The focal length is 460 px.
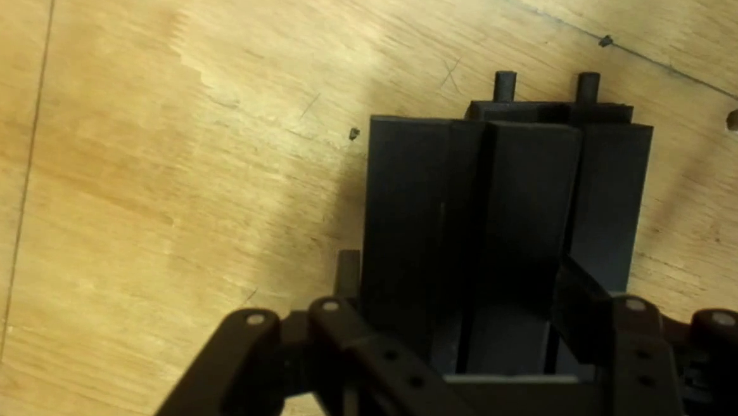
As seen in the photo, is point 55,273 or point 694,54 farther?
point 55,273

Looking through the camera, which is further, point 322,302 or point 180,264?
point 180,264

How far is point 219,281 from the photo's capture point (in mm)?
233

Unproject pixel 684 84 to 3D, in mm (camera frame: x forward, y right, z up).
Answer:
(199, 134, 52)

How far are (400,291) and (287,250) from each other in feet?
0.310

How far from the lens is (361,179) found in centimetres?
21.6

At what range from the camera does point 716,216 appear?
0.215 meters

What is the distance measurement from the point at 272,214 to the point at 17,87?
127 millimetres

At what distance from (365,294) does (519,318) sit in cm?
5.0

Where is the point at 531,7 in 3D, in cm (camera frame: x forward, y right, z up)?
(19.3, 6.7, 8.3)

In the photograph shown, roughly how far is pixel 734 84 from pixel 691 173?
4.0cm

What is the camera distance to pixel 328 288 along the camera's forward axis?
23.2 cm

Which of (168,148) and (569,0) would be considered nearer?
(569,0)

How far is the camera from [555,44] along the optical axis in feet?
0.644

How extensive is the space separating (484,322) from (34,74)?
219mm

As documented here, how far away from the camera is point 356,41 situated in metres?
0.199

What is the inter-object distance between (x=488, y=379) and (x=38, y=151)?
226mm

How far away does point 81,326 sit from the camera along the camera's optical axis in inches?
9.63

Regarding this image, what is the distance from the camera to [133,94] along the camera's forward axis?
0.209 m

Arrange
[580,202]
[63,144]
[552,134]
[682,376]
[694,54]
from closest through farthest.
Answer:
[682,376] → [552,134] → [580,202] → [694,54] → [63,144]

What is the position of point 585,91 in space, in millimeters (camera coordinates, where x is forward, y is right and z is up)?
(199, 92, 50)

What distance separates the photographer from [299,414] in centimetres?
25.5

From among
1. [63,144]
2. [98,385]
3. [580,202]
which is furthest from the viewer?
[98,385]
